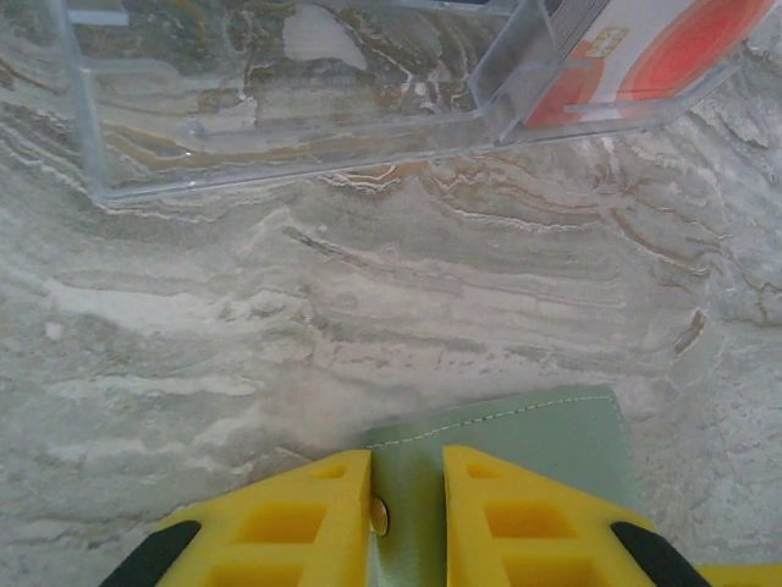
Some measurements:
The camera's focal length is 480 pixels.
[request] does the tool need to go right to center on the white-and-red card at (660, 49)
Yes or no?
[reply] Yes
[request] Forward gap along the approach axis between gripper tips and the white-and-red card at (660, 49)?
[reply] Around 0.088 m
